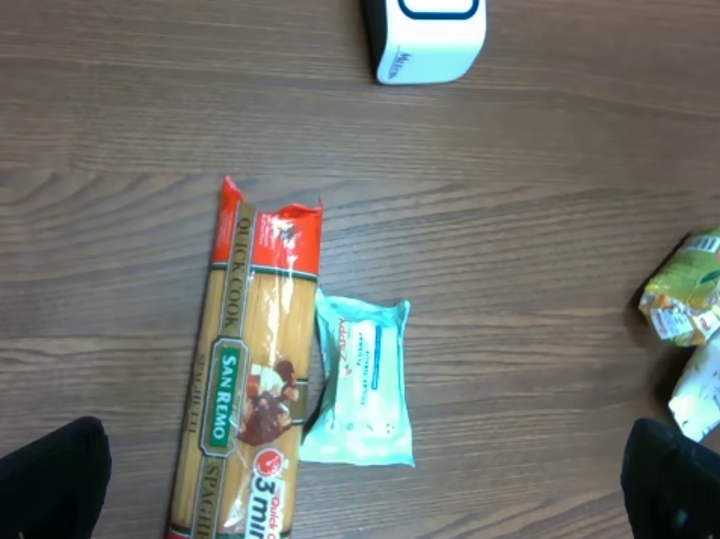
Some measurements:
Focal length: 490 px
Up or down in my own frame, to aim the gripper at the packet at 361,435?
Move the gripper down.
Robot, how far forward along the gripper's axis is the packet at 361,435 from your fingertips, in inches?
Still 7.9 inches.
